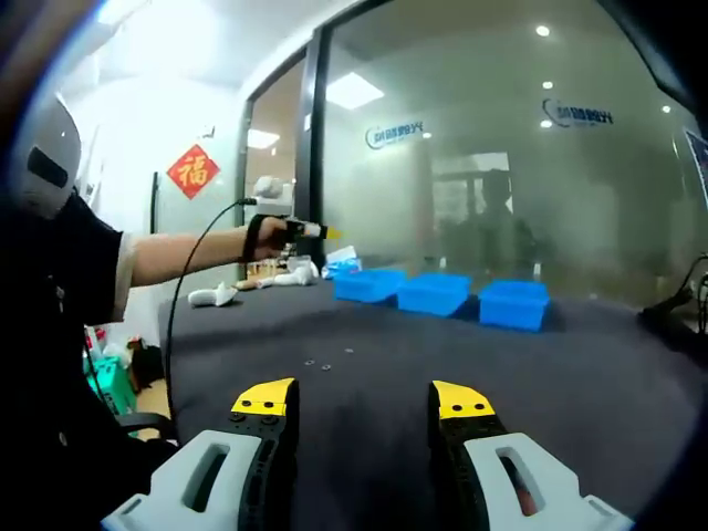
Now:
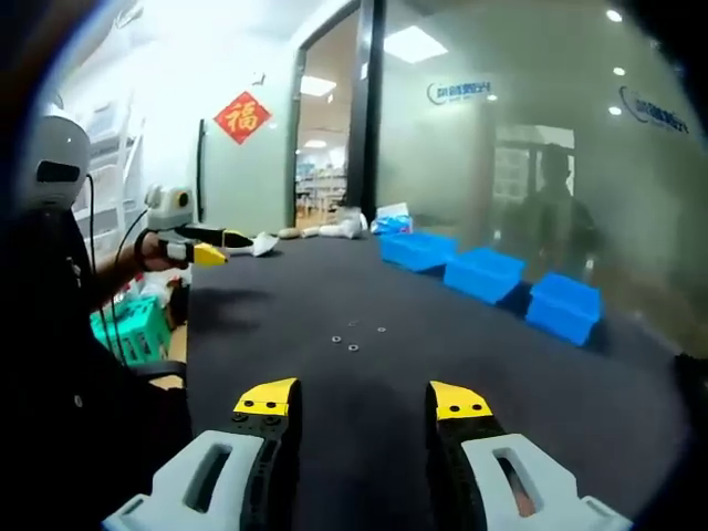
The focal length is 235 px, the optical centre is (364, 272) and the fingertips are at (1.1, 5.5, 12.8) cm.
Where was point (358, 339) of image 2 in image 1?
[329, 361]
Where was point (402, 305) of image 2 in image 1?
[363, 331]
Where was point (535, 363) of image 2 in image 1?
[496, 351]
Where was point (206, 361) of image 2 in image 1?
[190, 397]
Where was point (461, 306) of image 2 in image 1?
[418, 324]
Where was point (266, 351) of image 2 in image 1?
[243, 384]
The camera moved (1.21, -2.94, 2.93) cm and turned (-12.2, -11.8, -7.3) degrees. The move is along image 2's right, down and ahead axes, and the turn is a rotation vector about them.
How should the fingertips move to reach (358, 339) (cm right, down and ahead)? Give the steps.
Match in image 1: (329, 361)
Lens distortion: too large to triangulate
Estimated depth ≈ 25.6 cm
Right of the camera ≈ -0.7 cm
Down from the camera ≈ 7.5 cm
From the fingertips = (right, down, depth) - fingertips = (-0.7, 7.5, 25.6) - (1.1, 5.5, 12.8) = (-1.8, 2.0, 12.8) cm
Between the fingers? no
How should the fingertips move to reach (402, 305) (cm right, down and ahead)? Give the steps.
Match in image 1: (363, 331)
Lens distortion: small
Without the rotation = (363, 331) rotated by (12.2, 11.8, 7.3) degrees = (407, 283)
Disparity in y = 283 - 305 = -22 px
Pixels from centre = 283 - 272 = 11 px
Depth = (focal length · move down - pixels from centre · move ahead) / disparity = (235 · (-2.94) - 11 · 2.93) / (-22) = (-690.9 - 32.23) / (-22) = -723.13 / (-22) = 32.9 cm
Right of the camera = (x - centre x) · depth / focal length = (402 - 364) · 32.9 / 235 = 5.3 cm
Down from the camera = (y - centre y) · depth / focal length = (305 - 272) · 32.9 / 235 = 4.6 cm
From the fingertips = (right, down, depth) - fingertips = (5.3, 4.6, 32.9) - (1.1, 5.5, 12.8) = (4.2, -0.9, 20.1) cm
Between the fingers? no
